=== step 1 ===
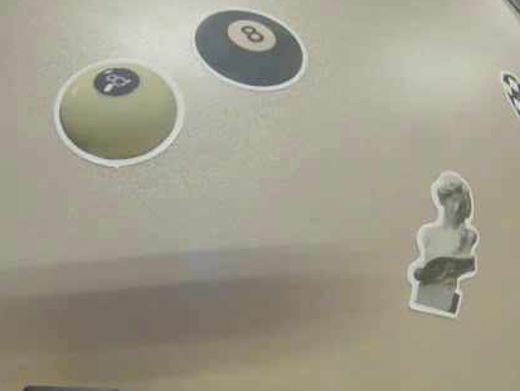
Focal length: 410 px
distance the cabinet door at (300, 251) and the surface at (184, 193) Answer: 0.048 metres
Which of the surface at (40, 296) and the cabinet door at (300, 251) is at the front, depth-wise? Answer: The surface at (40, 296)
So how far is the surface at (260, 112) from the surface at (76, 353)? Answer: 0.123 metres
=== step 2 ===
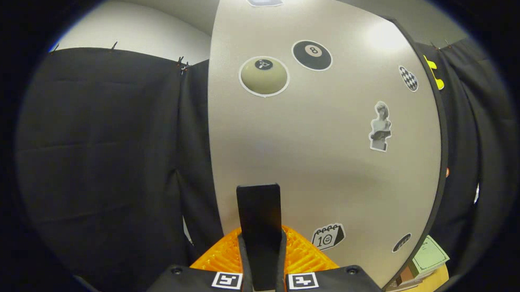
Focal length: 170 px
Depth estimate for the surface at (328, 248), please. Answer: 0.142 metres
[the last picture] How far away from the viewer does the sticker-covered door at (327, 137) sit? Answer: 0.150 metres
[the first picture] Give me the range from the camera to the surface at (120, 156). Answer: 0.140 metres
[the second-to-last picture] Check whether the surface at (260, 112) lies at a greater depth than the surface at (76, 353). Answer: Yes
